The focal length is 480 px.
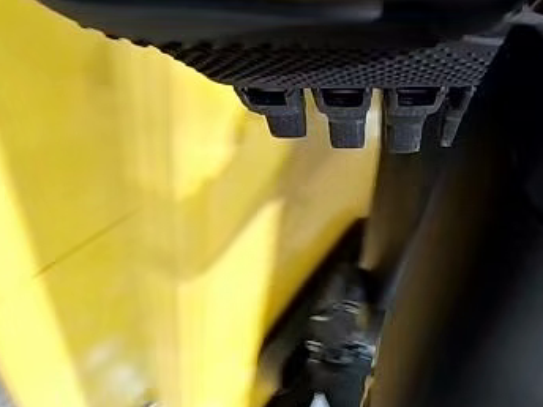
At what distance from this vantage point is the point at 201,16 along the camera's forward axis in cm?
6.5

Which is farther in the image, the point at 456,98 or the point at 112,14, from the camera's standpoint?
the point at 456,98

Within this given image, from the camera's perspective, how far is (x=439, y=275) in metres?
0.067

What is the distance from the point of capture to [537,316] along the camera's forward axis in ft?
0.188

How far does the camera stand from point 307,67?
8.7 cm

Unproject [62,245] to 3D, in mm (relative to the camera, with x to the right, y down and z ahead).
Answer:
(-323, 64, 871)

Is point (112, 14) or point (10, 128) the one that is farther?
point (10, 128)

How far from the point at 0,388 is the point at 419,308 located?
135.3cm

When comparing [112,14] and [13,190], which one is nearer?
[112,14]

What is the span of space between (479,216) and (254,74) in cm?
5.4

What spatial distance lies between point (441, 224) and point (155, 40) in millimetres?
50

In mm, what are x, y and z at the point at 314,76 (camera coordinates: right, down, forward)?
(8, -24, 91)

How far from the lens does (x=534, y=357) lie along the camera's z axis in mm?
60

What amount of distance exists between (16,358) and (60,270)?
0.162 m

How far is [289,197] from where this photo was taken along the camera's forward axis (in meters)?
0.489

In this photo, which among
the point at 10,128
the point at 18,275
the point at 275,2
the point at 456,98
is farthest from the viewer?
the point at 18,275

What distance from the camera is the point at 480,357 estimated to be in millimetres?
64

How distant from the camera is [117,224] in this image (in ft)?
3.157

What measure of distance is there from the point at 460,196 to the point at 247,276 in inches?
17.72

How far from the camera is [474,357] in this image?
6.5cm

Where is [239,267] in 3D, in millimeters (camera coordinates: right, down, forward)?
(-27, 59, 474)

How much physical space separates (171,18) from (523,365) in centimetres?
6.7

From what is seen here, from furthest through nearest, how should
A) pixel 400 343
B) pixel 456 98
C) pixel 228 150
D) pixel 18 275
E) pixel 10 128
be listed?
pixel 18 275
pixel 10 128
pixel 228 150
pixel 456 98
pixel 400 343
